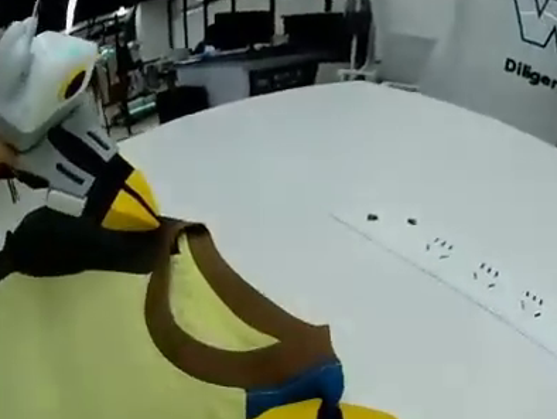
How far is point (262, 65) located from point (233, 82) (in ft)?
0.757

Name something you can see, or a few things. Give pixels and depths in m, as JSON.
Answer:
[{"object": "curved brown ribbed collar", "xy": [195, 336], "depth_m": 0.150}]

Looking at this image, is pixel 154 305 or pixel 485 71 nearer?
pixel 154 305

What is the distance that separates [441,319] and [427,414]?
0.063 meters

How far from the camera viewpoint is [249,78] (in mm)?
1846

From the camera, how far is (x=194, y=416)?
0.112m

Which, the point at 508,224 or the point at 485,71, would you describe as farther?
the point at 485,71

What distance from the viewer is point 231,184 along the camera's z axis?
0.994 ft

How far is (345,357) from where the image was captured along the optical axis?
13.7 centimetres

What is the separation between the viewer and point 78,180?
0.609ft

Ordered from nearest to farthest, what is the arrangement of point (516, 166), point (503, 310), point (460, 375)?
point (460, 375) → point (503, 310) → point (516, 166)

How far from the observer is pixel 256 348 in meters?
0.141

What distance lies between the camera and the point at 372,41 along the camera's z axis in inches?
75.24

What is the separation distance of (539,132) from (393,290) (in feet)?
7.571

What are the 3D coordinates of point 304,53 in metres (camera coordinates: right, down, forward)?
(0.146, -1.172, 1.999)

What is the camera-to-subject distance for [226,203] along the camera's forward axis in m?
0.273

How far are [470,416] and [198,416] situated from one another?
134 millimetres

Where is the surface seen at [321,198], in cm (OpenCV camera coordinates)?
(3.9, -1.0, 26.7)
